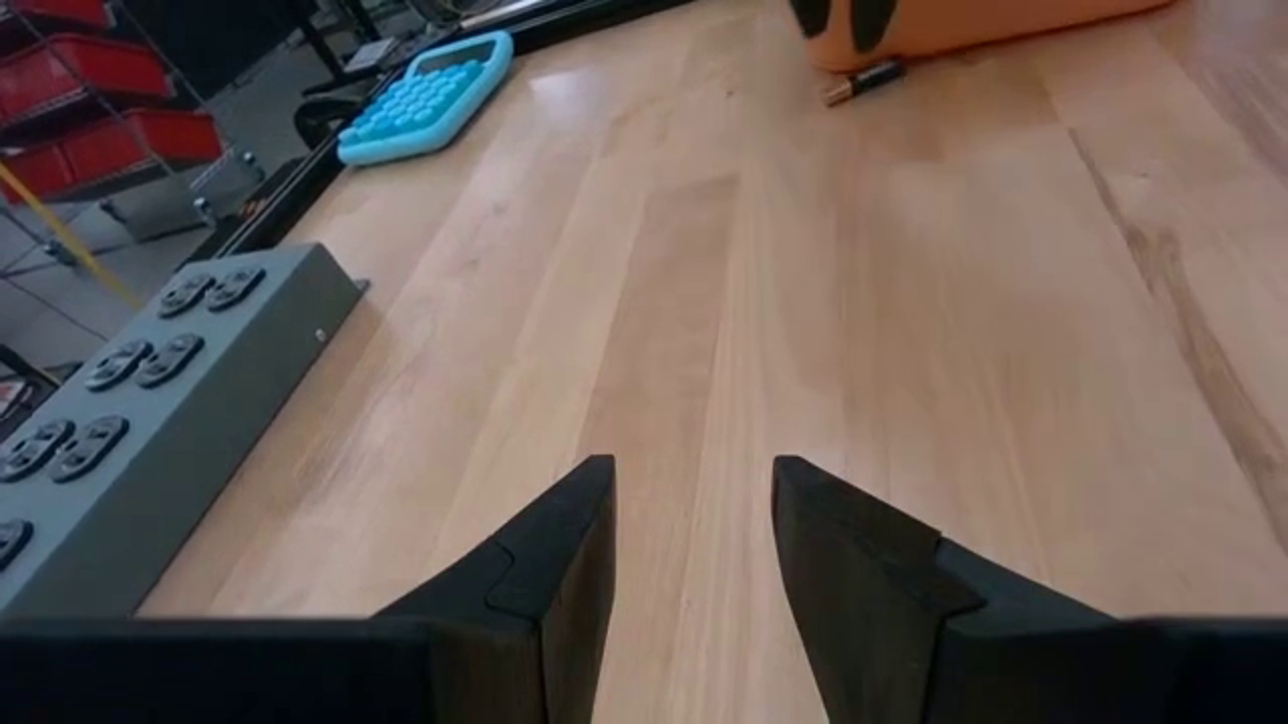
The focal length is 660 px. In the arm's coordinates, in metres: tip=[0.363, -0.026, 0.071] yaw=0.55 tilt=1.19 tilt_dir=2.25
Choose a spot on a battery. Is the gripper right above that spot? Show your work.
Battery: at (866, 81)
Going straight down, the gripper lands at: (795, 670)
Offset right in the picture ≈ 0.087 m
Offset up in the picture ≈ 0.281 m
Picture right, in the arm's axes = (cos(yaw), sin(yaw)) = (cos(0.55), sin(0.55)) = (0.853, 0.523)
Picture up, in the arm's axes = (-sin(yaw), cos(yaw)) = (-0.523, 0.853)
Move = offset right · picture right + offset up · picture up = 0.087 · (0.853, 0.523) + 0.281 · (-0.523, 0.853) = (-0.073, 0.285) m
Goal = tip + move = (0.363, -0.026) + (-0.073, 0.285) = (0.290, 0.259) m
Distance to move = √((-0.073)² + 0.285²) = 0.294 m
Lined up (within 0.02 m)? 0.294 ≥ 0.02, so no
